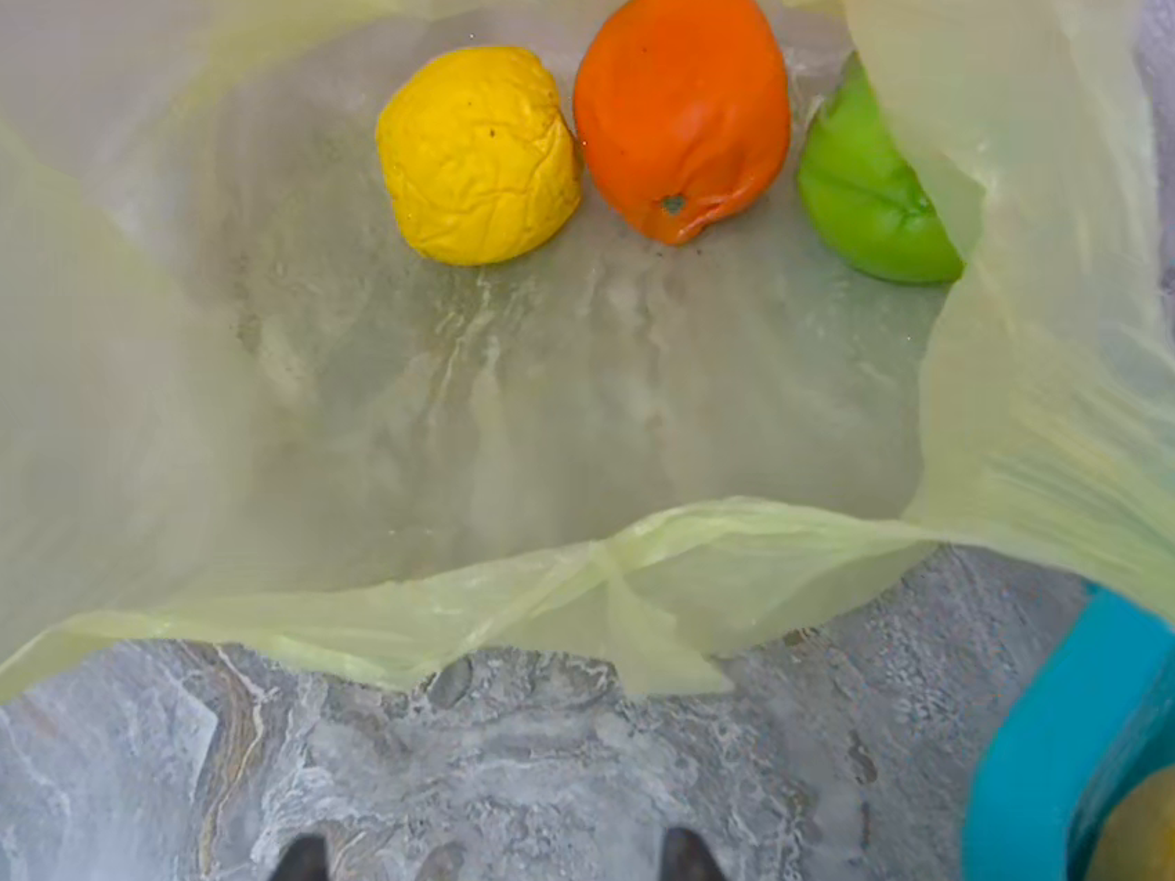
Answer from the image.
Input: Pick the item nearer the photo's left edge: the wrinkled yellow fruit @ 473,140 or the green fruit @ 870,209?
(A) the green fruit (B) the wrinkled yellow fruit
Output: B
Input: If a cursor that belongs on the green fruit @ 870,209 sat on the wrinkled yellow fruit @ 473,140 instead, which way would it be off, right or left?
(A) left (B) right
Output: A
